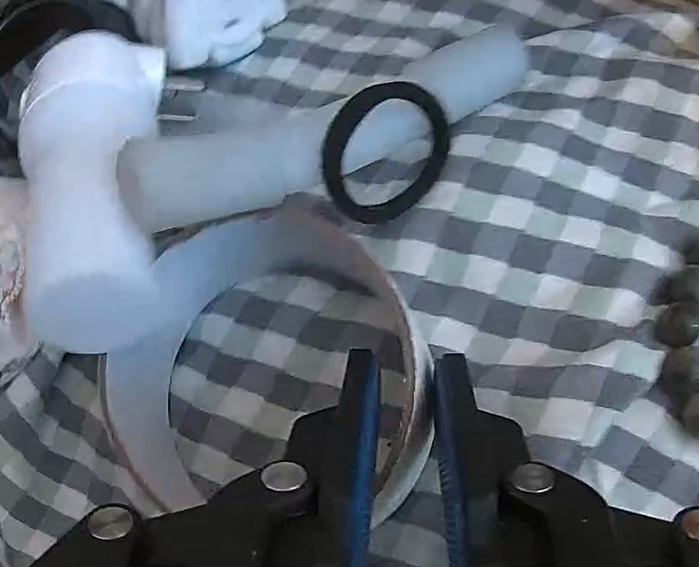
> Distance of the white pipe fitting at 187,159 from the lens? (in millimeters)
About 132 mm.
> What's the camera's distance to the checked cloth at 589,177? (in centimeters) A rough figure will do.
About 14 cm.
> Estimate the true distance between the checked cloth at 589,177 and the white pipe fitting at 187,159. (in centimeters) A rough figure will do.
About 11 cm.
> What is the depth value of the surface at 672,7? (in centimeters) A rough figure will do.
About 16 cm.
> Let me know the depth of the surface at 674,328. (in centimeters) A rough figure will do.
About 12 cm.
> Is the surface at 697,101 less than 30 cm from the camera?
Yes.
